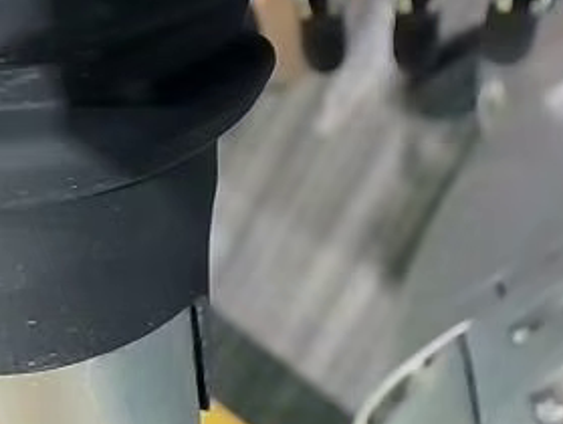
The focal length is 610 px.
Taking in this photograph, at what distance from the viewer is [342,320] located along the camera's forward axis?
0.654 m

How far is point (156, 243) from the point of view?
0.235 ft

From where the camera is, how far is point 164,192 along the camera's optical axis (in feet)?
0.226

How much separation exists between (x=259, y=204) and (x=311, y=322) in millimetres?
136

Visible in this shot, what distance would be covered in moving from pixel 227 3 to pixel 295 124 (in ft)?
1.807

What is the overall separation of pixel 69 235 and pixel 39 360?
0.056 ft

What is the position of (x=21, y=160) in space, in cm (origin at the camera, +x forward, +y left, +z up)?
(5.8, 2.4, 0.5)

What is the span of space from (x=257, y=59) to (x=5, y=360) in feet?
0.143

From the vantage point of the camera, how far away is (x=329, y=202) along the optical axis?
0.622 metres

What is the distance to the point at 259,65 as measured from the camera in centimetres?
7.0

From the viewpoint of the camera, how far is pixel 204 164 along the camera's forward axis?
2.91 inches

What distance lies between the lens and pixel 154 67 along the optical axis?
6.1cm

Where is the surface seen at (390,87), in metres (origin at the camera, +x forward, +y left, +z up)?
(0.567, -0.104, 0.118)

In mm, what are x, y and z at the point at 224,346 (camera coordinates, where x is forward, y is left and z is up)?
(709, 60, -147)

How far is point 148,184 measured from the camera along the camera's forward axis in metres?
0.067

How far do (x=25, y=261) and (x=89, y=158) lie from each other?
0.015m

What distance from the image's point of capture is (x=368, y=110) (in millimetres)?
580
